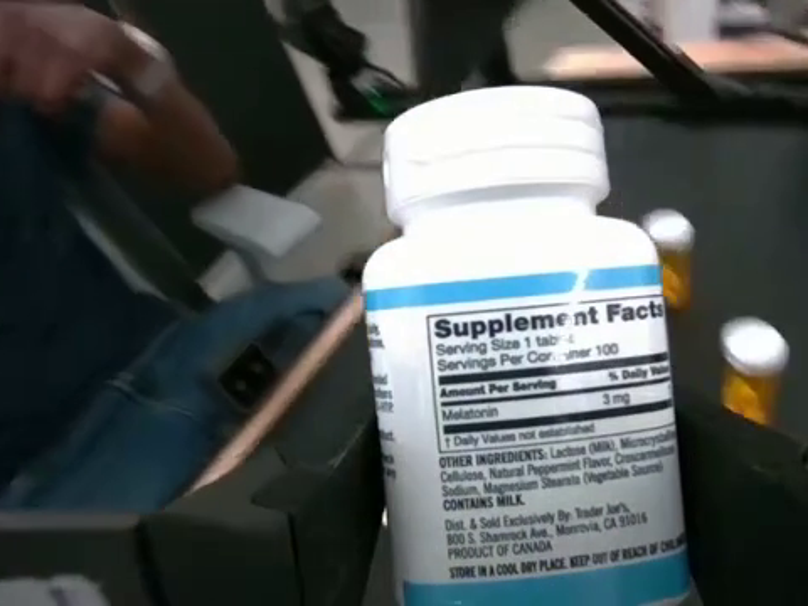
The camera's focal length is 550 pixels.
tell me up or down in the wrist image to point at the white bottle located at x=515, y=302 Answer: Up
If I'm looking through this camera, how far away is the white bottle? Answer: Approximately 80 millimeters
